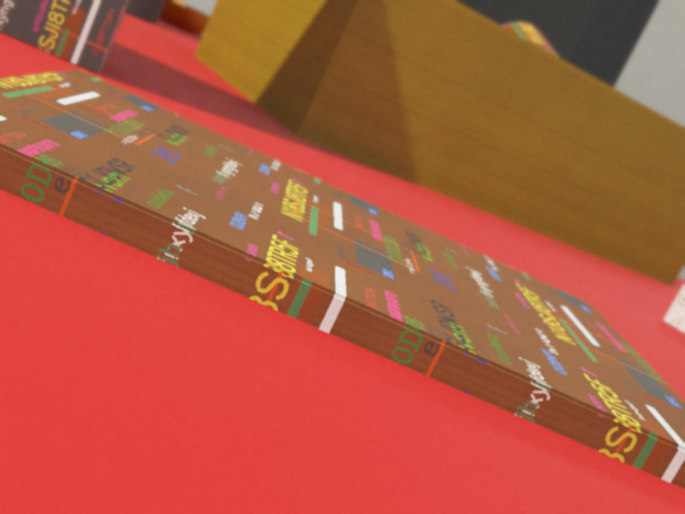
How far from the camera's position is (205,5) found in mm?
4077

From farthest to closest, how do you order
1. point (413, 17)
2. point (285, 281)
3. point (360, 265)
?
1. point (413, 17)
2. point (360, 265)
3. point (285, 281)

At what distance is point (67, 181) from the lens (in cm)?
21.3

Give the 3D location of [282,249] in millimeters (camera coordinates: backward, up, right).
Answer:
(-237, 2, -16)

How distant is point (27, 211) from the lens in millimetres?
208

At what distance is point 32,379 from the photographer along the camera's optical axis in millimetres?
137

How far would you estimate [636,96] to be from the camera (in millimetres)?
3988

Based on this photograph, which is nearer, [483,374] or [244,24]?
[483,374]

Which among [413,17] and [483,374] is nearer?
[483,374]

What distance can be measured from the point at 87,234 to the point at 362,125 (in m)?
0.39

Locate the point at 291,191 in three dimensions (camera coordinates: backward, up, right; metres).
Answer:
(-0.323, 0.024, -0.018)

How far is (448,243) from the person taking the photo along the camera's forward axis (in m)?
0.37

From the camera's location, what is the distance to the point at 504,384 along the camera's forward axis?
0.23 meters

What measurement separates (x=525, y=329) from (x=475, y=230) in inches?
10.23

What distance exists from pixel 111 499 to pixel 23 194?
11.7 centimetres

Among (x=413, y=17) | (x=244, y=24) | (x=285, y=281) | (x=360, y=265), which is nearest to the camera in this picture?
(x=285, y=281)

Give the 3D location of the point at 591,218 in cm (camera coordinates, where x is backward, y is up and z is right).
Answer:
(-69.7, 3.0, 19.4)

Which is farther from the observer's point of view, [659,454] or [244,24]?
[244,24]

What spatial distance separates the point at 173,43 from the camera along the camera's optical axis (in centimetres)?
81.4

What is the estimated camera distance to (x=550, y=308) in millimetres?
335

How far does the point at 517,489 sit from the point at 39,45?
1.133ft

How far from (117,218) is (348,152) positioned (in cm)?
38.4
